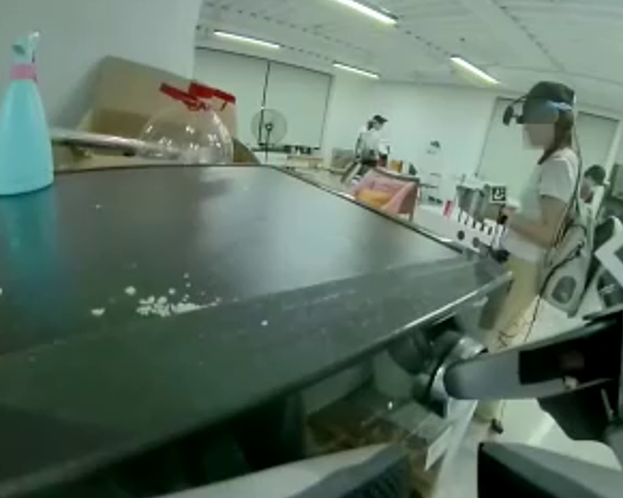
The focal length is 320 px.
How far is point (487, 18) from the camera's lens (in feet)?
9.621

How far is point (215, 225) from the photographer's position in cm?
30.0

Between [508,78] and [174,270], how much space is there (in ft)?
19.149

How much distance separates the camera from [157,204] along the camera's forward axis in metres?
0.354

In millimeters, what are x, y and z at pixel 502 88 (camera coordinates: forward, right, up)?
(4544, 2948, 2851)

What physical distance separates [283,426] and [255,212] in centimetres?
25.2

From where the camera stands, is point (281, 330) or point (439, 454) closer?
point (281, 330)

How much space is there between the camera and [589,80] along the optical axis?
10.383 ft

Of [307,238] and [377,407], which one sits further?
[307,238]

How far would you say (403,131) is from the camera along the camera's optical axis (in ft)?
19.171

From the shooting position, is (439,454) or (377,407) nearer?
(377,407)

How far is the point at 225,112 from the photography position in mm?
914

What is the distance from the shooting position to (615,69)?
2.535m

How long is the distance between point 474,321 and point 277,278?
146 mm

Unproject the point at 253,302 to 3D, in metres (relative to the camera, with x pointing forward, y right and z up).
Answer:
(0.180, -0.031, -0.028)

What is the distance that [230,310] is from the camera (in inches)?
6.75

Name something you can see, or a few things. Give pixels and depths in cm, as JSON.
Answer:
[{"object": "dial", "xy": [435, 366], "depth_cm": 19.0}]

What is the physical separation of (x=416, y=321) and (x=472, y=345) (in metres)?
0.071
